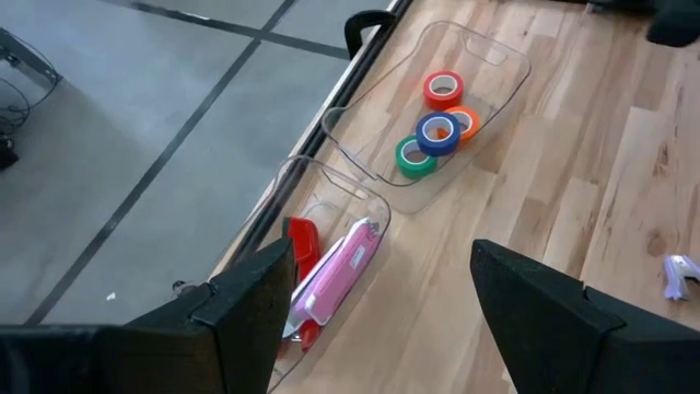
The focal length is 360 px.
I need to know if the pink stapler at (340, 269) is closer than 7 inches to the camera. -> no
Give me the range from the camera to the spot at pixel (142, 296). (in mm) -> 1533 millimeters
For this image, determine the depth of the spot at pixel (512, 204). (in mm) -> 478 millimeters
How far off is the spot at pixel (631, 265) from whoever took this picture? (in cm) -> 41.3 centimeters
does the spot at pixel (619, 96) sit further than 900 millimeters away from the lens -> no
